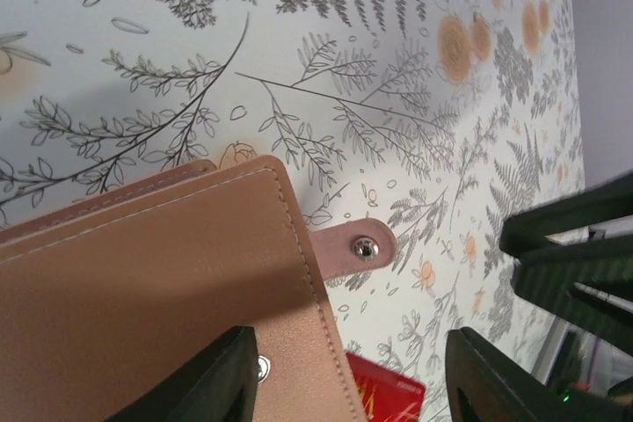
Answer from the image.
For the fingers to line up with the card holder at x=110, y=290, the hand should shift 54 mm to the left.
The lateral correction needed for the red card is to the right.
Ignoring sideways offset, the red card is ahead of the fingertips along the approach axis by 70 mm.
